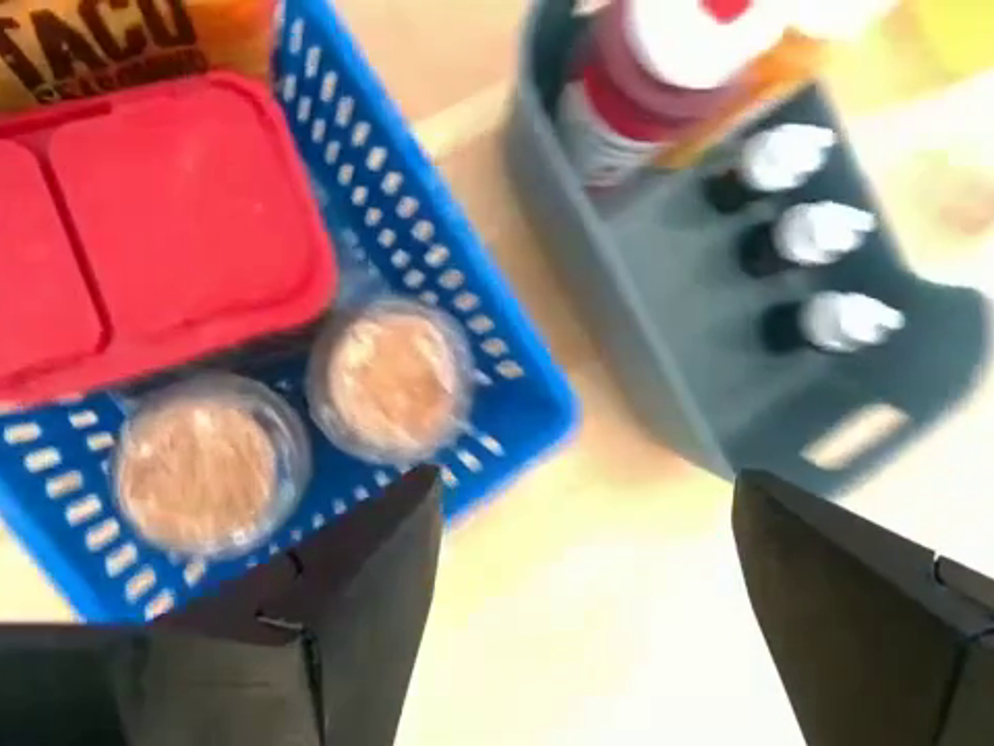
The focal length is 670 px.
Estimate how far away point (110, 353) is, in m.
0.116
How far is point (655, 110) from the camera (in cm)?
15.3
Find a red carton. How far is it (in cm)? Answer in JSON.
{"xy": [106, 224], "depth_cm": 11.4}
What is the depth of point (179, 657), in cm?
4.0
